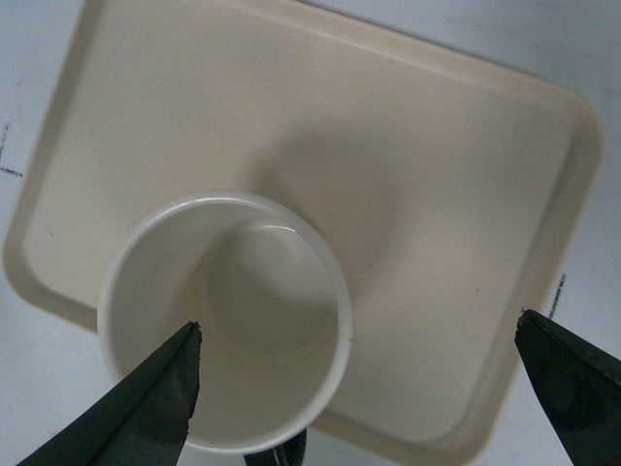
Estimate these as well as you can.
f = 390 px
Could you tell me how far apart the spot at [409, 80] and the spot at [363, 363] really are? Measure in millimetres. 161 mm
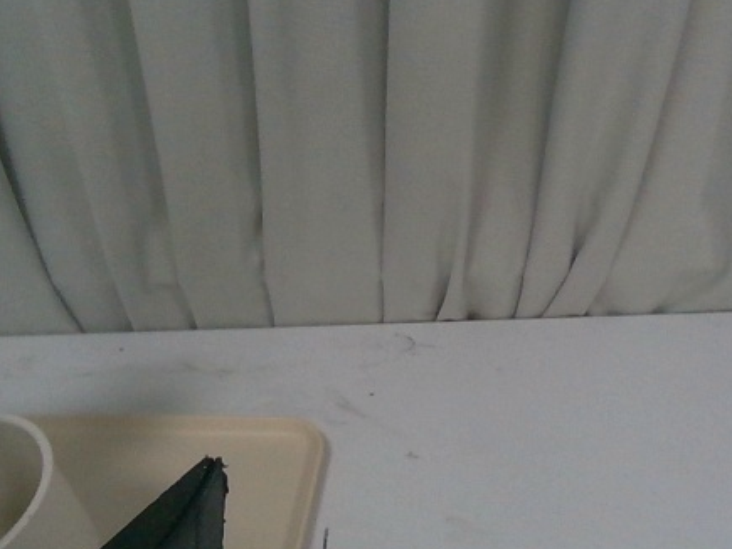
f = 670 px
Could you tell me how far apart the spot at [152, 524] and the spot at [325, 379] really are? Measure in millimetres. 465 mm
